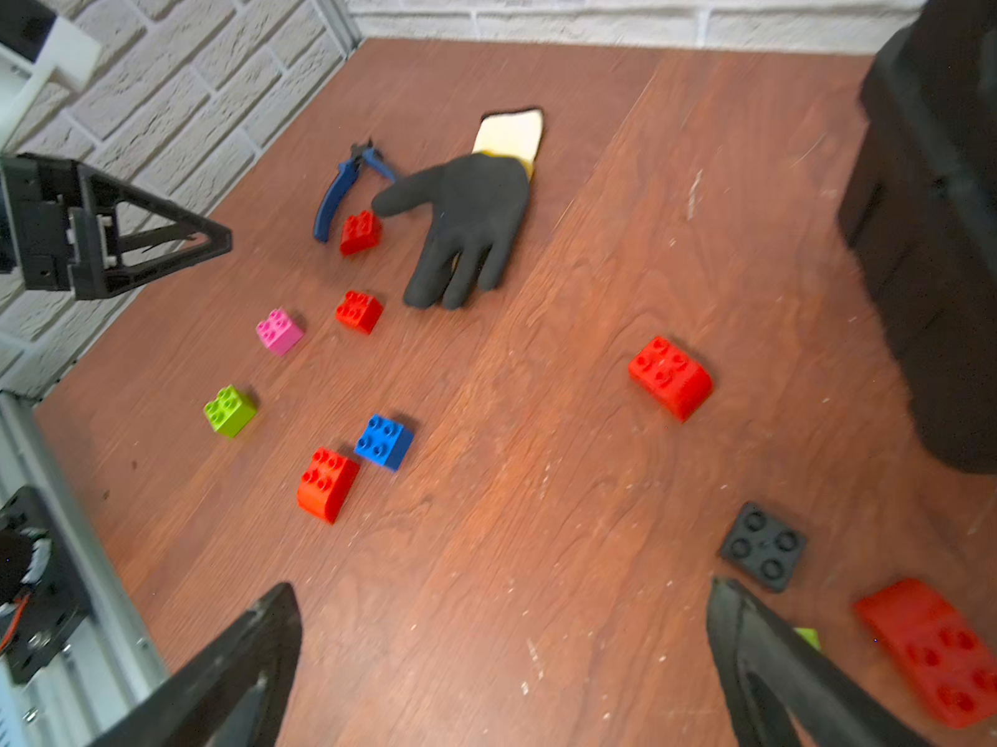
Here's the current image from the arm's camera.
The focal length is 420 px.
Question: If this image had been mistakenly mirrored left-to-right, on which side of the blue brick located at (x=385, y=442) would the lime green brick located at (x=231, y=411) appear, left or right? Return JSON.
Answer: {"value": "right"}

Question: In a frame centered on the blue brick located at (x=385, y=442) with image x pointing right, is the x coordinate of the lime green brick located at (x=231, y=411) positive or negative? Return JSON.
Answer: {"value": "negative"}

